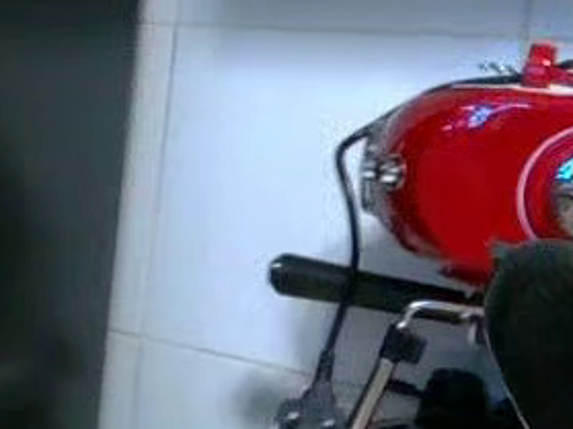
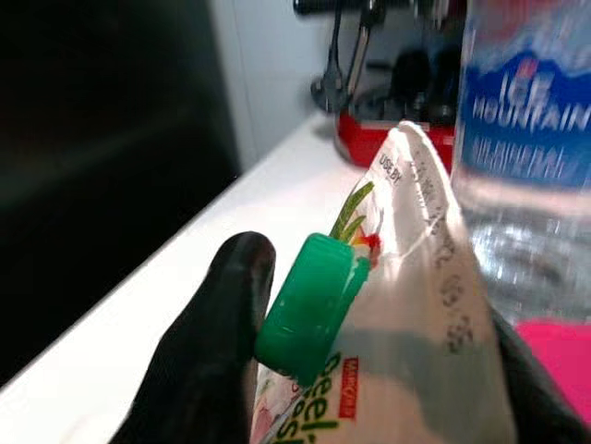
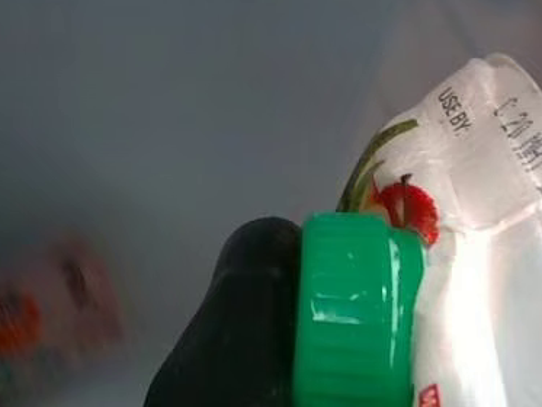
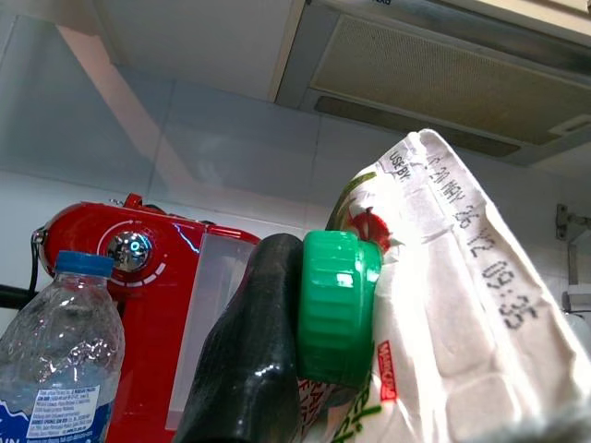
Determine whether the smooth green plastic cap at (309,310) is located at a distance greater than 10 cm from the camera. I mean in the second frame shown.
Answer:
No.
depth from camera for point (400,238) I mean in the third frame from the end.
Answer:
Around 8.3 cm.
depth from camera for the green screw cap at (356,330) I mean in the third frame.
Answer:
Maybe 6.3 cm.
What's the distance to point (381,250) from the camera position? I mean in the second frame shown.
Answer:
Maybe 8.7 cm.
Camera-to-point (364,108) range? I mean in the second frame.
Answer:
About 37.5 cm.
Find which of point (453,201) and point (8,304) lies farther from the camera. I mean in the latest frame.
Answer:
Point (8,304), by depth.
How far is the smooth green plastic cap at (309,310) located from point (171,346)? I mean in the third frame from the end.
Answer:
Close to 2.8 cm.
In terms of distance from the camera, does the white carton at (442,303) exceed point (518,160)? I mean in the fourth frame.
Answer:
No.
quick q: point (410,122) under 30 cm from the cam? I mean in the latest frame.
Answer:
No.
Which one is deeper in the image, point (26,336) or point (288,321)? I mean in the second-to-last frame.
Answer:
Point (26,336) is deeper.
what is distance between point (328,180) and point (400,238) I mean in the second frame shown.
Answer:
About 28.0 cm.
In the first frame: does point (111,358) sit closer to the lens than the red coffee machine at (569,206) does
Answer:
No.
